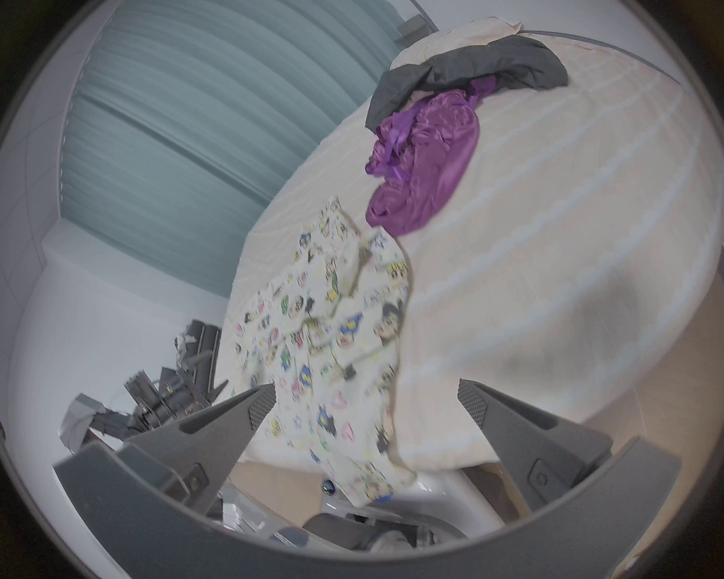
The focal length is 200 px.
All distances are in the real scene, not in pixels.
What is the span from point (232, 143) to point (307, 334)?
5.270ft

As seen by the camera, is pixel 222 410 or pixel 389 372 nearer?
pixel 222 410

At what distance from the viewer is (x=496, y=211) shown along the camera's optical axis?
0.630ft

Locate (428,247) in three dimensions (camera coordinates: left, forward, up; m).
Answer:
(-0.088, 0.243, 0.054)

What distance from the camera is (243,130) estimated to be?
1014mm

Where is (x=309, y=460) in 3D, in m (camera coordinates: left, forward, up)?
(0.084, 0.246, -0.277)

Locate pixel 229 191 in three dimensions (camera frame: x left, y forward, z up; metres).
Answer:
(1.102, 1.334, 0.817)

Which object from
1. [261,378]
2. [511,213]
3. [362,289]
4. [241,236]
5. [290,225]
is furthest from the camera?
[241,236]

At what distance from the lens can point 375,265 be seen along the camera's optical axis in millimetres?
293

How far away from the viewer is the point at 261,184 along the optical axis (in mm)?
1371

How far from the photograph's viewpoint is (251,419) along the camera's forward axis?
6.8 cm

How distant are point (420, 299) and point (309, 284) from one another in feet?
0.841

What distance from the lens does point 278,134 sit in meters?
1.109

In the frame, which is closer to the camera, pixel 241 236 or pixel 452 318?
pixel 452 318

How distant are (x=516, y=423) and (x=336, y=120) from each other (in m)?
1.665

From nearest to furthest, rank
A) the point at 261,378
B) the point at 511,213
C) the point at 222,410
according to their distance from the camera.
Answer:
1. the point at 222,410
2. the point at 511,213
3. the point at 261,378

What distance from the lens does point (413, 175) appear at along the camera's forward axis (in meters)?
0.269

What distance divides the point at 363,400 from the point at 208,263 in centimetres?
239.7

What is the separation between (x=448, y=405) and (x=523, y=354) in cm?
8.3

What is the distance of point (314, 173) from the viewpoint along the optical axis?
756 mm

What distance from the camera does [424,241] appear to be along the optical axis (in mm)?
251

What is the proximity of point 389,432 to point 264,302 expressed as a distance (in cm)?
50.0

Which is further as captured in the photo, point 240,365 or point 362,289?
point 240,365
